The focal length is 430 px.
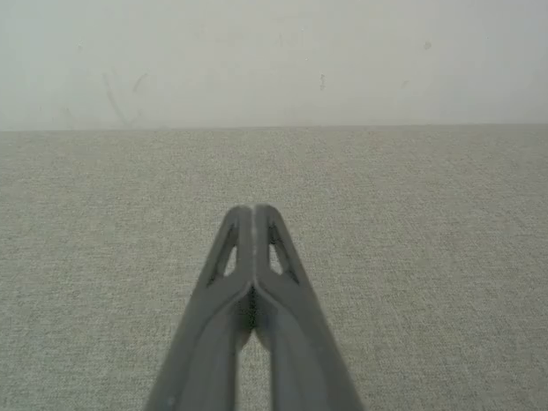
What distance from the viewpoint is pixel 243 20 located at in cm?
47.2

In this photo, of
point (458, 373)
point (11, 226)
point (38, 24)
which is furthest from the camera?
point (38, 24)

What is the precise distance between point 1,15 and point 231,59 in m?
0.256

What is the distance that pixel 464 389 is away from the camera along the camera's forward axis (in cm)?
19.7

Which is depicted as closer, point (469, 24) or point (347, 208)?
point (347, 208)

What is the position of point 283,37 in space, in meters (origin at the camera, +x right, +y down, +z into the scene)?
(0.011, -0.195, 0.489)

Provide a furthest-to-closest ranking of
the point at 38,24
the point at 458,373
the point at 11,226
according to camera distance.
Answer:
the point at 38,24, the point at 11,226, the point at 458,373

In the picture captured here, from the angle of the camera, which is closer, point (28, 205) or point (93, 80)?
point (28, 205)

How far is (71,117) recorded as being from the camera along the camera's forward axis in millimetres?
538

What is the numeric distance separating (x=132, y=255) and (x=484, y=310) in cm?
19.2

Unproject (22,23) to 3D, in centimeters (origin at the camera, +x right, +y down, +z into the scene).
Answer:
(-27.9, -20.0, 45.4)

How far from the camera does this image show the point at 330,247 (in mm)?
262

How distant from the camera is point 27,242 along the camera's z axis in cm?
26.5

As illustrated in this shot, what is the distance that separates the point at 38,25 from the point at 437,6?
1.483 feet

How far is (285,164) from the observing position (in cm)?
34.3

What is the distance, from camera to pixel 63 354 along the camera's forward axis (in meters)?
0.204

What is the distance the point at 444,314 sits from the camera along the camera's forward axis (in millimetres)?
226

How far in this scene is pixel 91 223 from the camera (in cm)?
28.2

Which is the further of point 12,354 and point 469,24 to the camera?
point 469,24

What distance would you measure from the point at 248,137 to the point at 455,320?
23.2 cm

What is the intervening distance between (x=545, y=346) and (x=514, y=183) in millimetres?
147

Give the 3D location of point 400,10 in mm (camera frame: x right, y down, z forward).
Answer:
(145, -224, 481)

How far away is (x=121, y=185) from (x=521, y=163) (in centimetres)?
31.3
